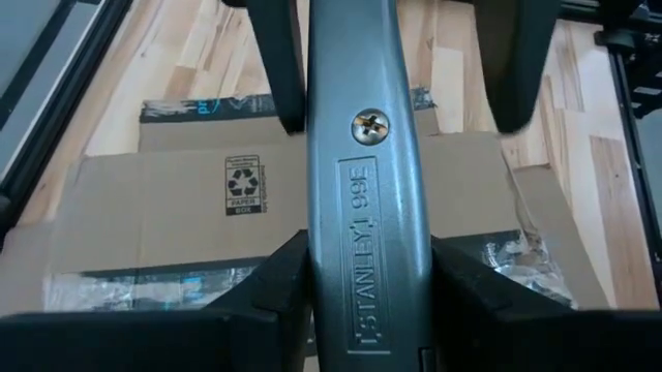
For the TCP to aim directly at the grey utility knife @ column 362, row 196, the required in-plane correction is zero inches to the left and one inch up.
